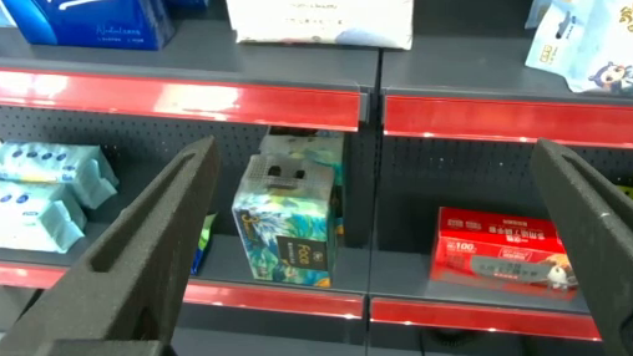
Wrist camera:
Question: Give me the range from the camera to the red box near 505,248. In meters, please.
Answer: 0.601m.

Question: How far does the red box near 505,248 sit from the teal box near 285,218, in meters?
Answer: 0.330m.

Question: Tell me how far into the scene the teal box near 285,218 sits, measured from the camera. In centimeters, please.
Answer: 56.9cm.

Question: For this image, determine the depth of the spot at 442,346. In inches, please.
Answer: 35.2in.

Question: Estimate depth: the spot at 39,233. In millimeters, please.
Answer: 734mm.

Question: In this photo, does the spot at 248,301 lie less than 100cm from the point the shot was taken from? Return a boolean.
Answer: True

